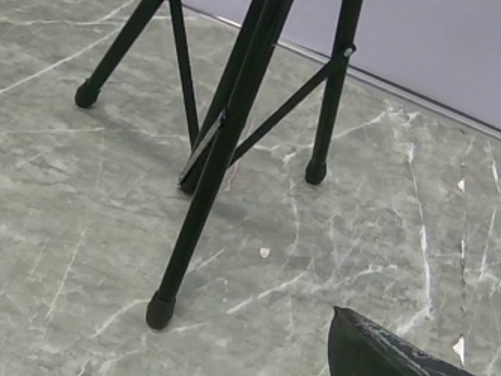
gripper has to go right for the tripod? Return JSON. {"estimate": true}
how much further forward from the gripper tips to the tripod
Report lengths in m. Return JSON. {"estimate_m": 0.178}
